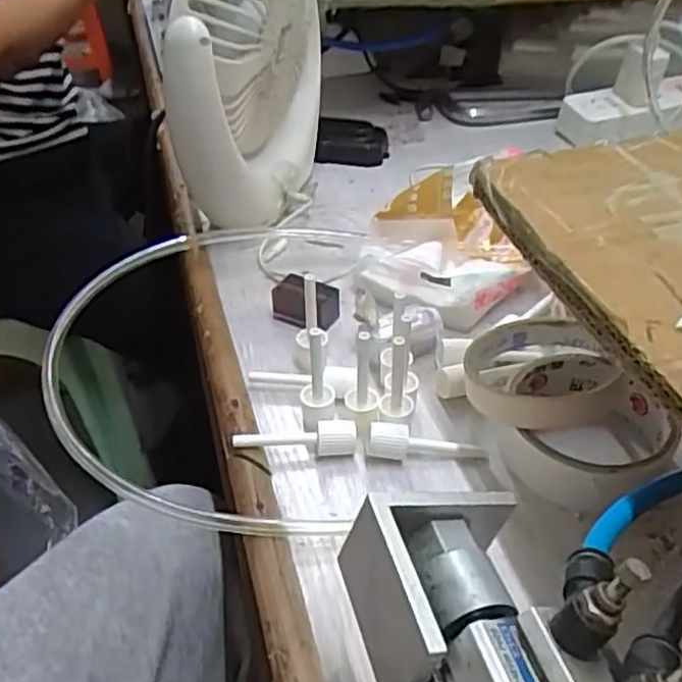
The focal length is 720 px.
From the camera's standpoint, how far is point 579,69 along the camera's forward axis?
687mm

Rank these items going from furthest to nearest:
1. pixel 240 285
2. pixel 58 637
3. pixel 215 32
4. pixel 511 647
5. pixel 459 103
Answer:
pixel 459 103, pixel 240 285, pixel 215 32, pixel 58 637, pixel 511 647

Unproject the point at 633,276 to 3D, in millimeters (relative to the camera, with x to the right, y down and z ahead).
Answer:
(109, -24, 270)

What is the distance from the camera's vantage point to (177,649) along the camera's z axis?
15.03 inches

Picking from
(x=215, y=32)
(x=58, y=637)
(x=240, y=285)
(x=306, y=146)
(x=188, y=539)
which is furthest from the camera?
(x=306, y=146)

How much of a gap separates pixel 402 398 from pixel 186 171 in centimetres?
28.8

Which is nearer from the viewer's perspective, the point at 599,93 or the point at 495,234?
the point at 495,234

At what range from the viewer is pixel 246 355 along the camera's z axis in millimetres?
455

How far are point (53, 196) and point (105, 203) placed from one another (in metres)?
0.074

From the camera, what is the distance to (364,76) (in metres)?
0.863

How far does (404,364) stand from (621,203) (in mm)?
128

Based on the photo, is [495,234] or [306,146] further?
[306,146]

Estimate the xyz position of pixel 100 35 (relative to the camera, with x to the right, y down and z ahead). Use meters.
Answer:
(-0.827, -1.049, 2.503)

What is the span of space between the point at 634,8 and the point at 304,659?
75.6 centimetres

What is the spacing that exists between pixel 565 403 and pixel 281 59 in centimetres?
34.5

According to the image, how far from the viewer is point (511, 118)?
0.722 metres

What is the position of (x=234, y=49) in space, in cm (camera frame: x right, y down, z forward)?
(-6.9, -18.9, 47.3)

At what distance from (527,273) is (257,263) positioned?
192mm

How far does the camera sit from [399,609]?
0.221m

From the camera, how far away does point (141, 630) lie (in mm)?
371

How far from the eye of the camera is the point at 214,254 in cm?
52.7

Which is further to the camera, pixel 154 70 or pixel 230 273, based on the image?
pixel 154 70

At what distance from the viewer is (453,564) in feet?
0.795
